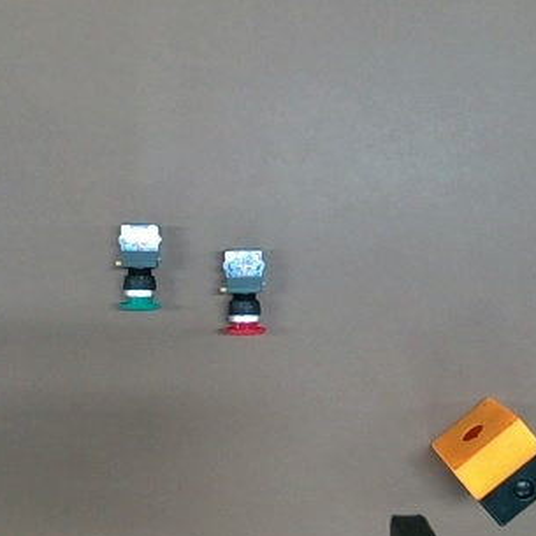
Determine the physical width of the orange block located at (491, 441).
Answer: ~7.1 centimetres
